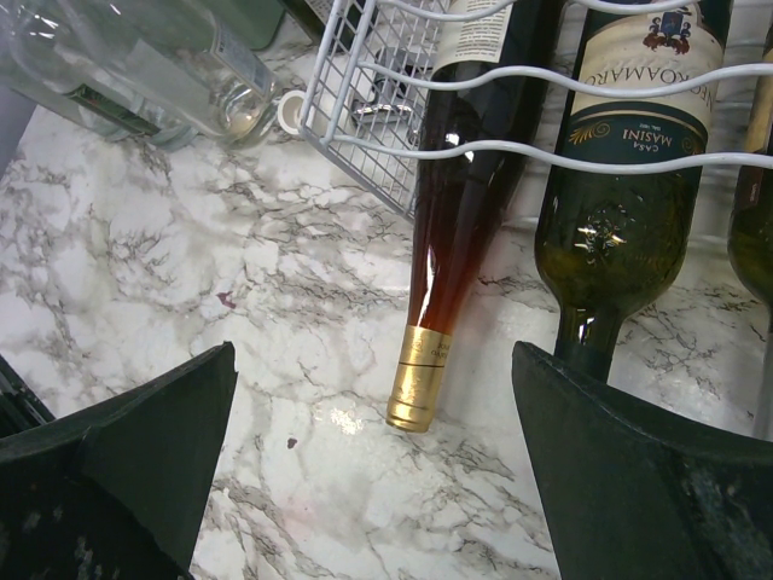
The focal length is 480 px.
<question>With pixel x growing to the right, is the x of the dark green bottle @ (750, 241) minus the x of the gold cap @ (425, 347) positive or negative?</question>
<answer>Positive</answer>
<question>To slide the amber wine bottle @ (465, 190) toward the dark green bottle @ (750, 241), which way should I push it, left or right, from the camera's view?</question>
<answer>Right</answer>
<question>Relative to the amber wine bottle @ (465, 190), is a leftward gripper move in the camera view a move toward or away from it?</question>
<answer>Away from</answer>
